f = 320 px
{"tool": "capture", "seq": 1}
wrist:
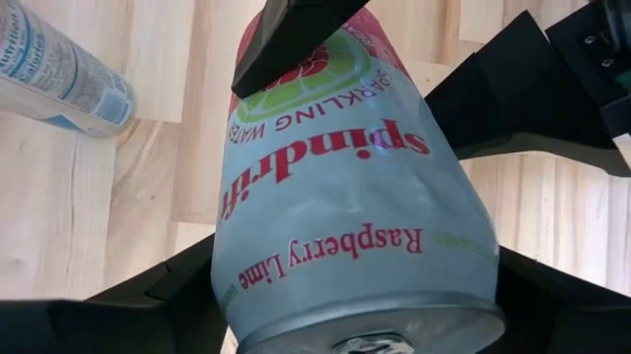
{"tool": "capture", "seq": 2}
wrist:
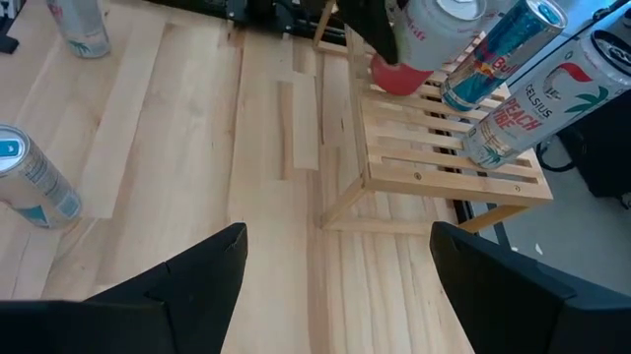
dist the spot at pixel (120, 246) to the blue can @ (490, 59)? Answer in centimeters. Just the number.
48

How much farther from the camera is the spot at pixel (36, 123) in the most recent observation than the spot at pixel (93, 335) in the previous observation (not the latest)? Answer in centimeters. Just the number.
37

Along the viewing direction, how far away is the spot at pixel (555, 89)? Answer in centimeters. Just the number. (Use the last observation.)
28

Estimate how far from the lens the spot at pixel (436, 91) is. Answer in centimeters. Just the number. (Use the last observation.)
42

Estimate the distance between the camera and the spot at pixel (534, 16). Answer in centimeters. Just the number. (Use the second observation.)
30

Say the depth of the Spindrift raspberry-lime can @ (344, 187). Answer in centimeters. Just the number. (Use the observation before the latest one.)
6

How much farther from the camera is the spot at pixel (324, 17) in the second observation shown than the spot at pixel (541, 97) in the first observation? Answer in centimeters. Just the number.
51

